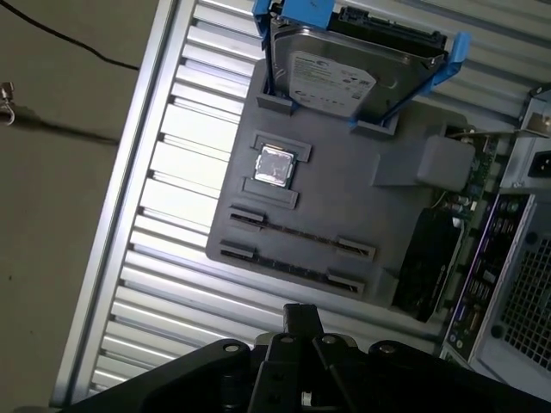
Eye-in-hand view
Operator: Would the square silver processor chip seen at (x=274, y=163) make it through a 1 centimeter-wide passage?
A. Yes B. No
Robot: B. No
